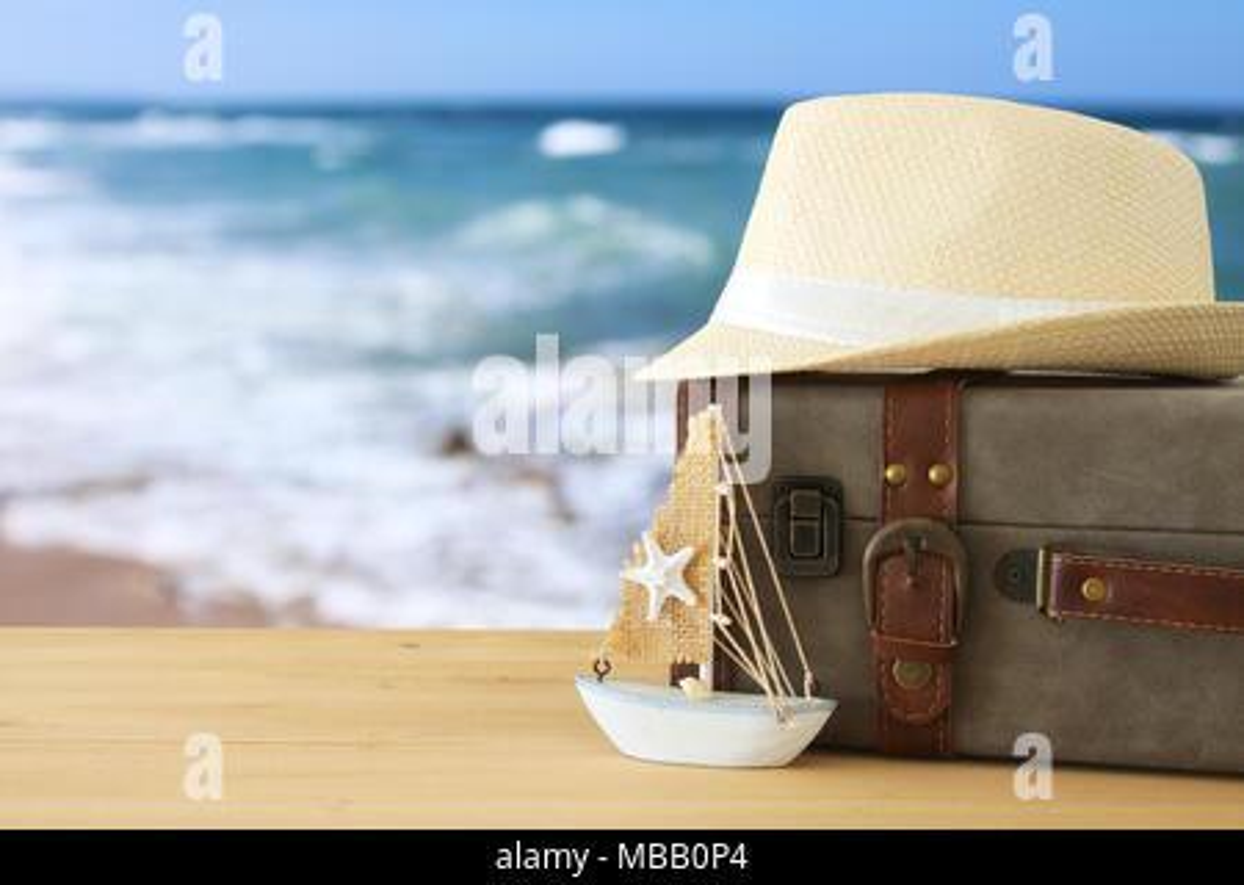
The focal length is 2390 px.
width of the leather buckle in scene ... 4 cm
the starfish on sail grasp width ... 3 cm
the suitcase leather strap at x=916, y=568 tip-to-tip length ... 15 cm
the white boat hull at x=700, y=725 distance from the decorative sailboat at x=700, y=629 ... 4 cm
